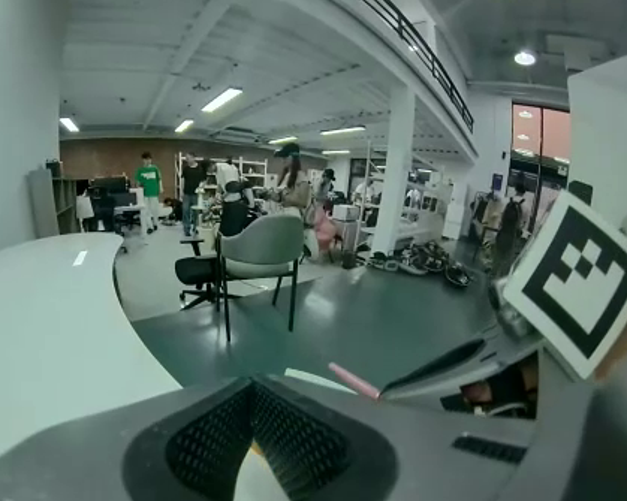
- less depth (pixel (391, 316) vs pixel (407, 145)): Pixel (391, 316).
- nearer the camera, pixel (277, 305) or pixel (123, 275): Pixel (277, 305).
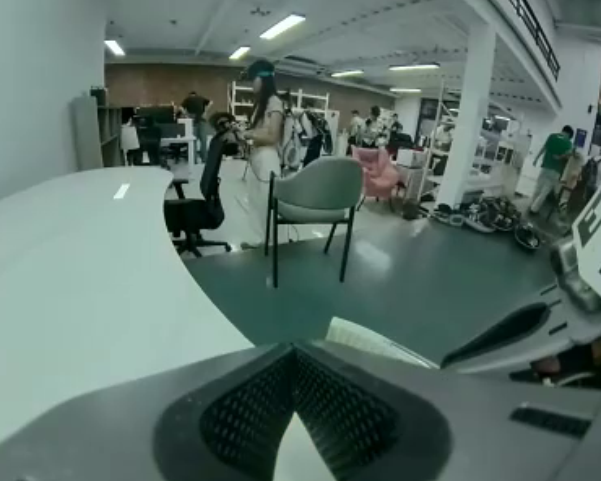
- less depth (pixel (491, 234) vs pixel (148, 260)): Pixel (148, 260).
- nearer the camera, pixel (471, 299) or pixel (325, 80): Pixel (471, 299).
